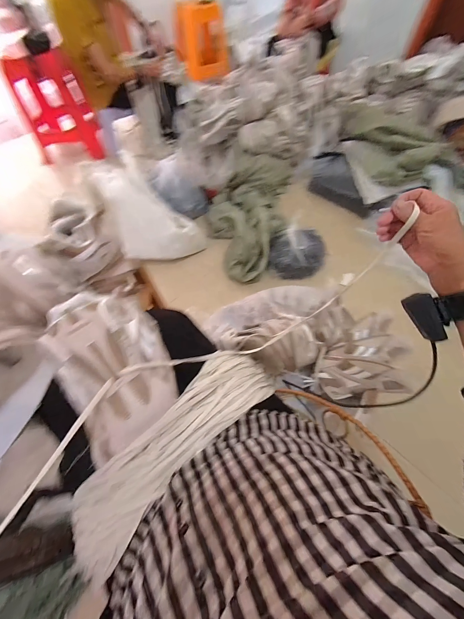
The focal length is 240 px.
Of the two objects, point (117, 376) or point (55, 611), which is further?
point (55, 611)

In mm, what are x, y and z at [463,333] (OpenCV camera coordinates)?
(309, 33, 320)

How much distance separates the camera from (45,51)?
131.8cm

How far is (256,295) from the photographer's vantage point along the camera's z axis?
0.875m

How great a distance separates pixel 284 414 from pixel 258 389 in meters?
0.058

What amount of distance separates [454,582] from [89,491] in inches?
15.85

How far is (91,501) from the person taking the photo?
0.337 meters

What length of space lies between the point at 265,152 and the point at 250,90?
0.283 m

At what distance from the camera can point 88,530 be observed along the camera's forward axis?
0.338 m

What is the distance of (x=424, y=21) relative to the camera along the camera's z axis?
1.676 metres

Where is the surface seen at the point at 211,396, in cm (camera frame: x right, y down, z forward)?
(-3.4, 14.2, 39.2)

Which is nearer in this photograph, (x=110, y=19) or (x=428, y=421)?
(x=428, y=421)

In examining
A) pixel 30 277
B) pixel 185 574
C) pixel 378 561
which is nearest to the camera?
pixel 378 561

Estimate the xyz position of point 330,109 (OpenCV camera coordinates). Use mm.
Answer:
(561, -1140, 1363)

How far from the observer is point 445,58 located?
4.340 ft

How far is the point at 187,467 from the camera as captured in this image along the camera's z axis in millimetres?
313

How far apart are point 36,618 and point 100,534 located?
60.4cm

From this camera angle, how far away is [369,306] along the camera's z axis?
110.5cm

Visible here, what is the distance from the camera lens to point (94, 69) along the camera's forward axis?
1.308 m

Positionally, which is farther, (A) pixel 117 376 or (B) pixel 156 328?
(B) pixel 156 328

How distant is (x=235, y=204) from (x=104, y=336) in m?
1.172

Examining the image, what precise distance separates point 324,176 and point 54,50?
1.677 meters

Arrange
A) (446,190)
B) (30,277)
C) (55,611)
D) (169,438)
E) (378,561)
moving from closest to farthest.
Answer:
1. (378,561)
2. (169,438)
3. (30,277)
4. (55,611)
5. (446,190)
